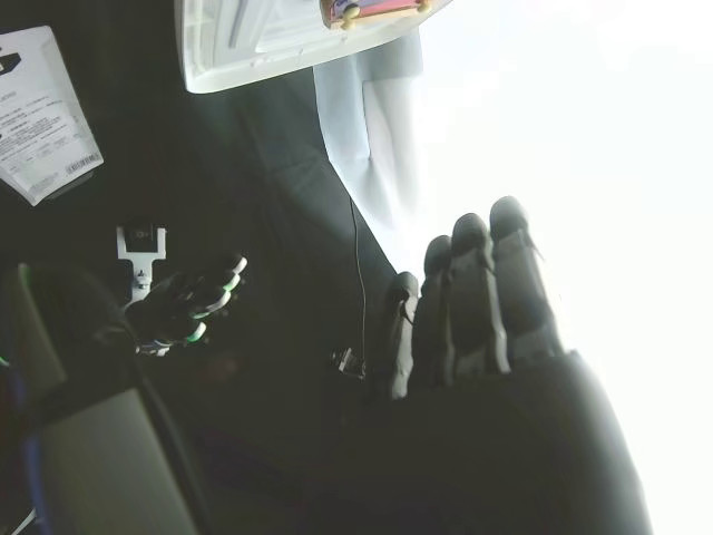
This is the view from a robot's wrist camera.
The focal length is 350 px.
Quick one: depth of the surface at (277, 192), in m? 0.665 m
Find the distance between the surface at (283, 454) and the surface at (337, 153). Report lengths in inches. 24.0 in
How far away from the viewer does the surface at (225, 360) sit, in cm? 69.1 cm
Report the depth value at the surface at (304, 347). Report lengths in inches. 27.5 in
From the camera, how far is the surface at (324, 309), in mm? 683 mm
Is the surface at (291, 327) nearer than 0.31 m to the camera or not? No
